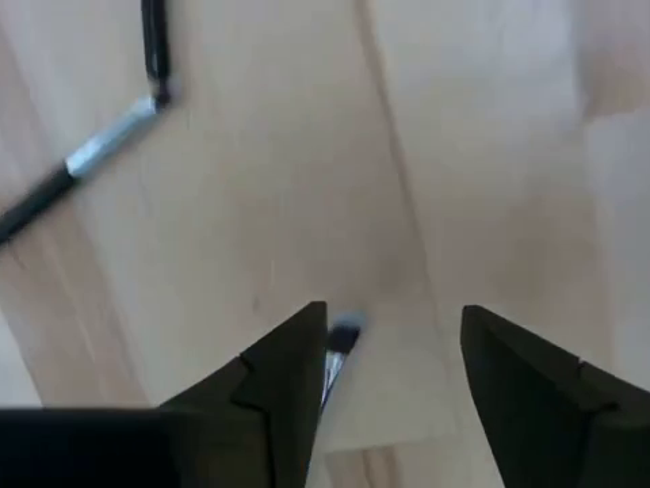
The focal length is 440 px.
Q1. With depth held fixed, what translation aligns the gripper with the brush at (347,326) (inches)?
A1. left 0.5 inches, down 0.3 inches

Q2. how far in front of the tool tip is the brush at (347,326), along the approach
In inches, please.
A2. 0.5 inches

